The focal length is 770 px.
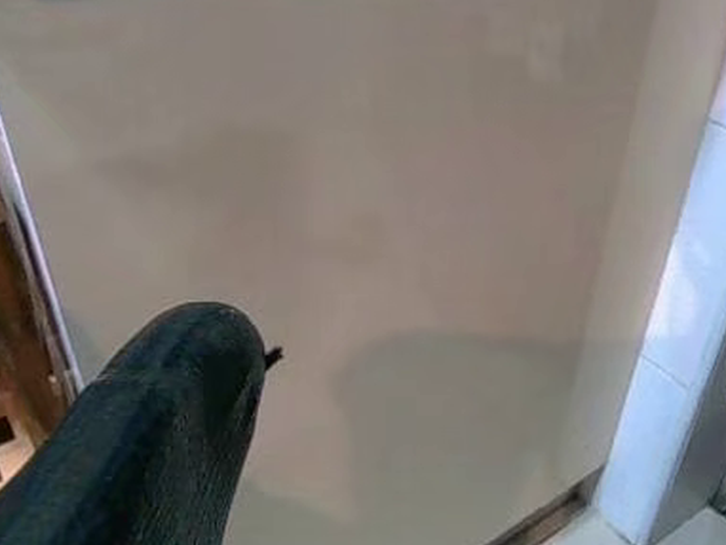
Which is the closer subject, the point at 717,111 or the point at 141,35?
the point at 141,35

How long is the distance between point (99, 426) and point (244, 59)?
329mm

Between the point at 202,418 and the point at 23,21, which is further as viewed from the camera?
the point at 23,21

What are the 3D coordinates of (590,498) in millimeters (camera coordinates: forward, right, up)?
(960, 292, -292)

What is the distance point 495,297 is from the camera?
60.6 centimetres

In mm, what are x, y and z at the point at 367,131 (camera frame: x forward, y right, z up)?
(446, 3, 81)

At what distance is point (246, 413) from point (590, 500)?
3.128 feet

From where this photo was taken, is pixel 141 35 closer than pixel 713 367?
Yes

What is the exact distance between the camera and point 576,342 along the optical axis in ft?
2.370

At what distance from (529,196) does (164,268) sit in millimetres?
275

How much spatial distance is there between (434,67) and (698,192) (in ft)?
1.233

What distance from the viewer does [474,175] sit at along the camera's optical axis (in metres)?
0.519

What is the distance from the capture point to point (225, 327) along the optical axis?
0.311 ft

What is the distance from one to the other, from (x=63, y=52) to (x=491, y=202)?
30.1 cm

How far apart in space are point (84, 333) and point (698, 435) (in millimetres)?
656

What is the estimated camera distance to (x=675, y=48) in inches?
22.65

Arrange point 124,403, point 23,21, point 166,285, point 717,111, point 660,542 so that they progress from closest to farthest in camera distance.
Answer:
1. point 124,403
2. point 23,21
3. point 166,285
4. point 717,111
5. point 660,542

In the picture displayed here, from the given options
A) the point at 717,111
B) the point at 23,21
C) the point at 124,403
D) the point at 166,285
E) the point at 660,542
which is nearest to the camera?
the point at 124,403

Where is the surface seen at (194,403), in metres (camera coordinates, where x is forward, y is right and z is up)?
(0.083, -0.018, -0.014)

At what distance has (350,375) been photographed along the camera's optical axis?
1.821 feet

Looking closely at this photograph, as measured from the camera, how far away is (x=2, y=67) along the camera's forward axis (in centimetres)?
33.0

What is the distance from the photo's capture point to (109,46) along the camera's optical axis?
0.345 m

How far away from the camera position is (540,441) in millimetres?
781
